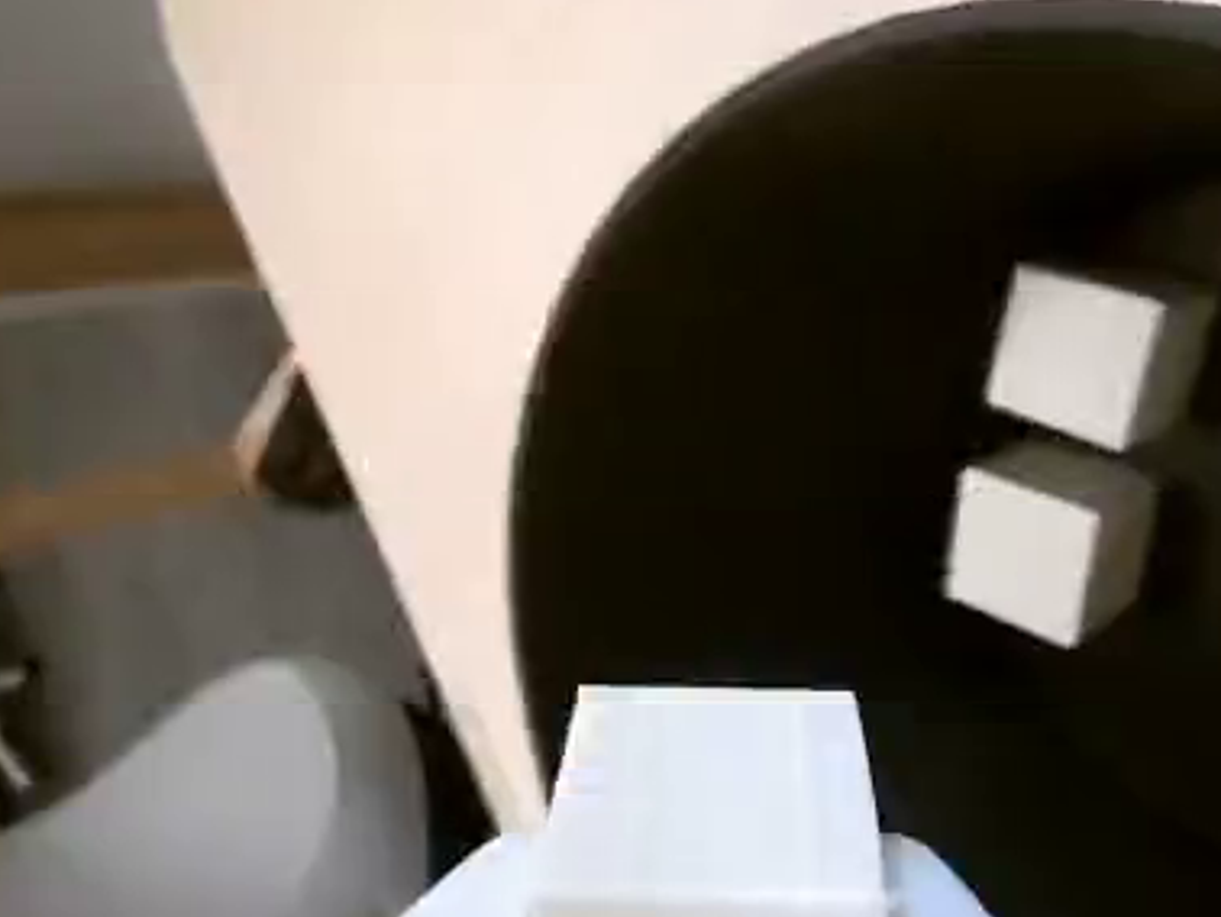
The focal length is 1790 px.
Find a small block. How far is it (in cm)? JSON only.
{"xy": [1054, 521], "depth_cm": 22.4}
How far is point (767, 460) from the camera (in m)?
0.21
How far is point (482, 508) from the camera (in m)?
0.34
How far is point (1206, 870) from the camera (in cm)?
22.9
